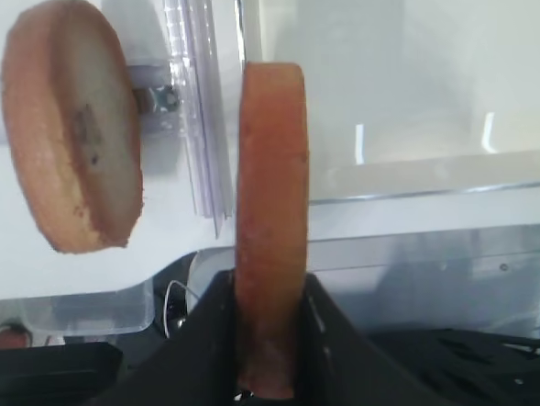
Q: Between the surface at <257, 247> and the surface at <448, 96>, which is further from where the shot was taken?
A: the surface at <448, 96>
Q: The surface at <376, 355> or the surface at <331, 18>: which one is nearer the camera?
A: the surface at <376, 355>
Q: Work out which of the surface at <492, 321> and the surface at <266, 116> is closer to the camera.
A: the surface at <266, 116>
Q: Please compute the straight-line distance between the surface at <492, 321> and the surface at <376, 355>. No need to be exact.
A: 56 centimetres
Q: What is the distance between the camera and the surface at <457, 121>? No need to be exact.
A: 24 centimetres
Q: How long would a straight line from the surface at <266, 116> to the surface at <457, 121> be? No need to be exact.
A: 17 centimetres
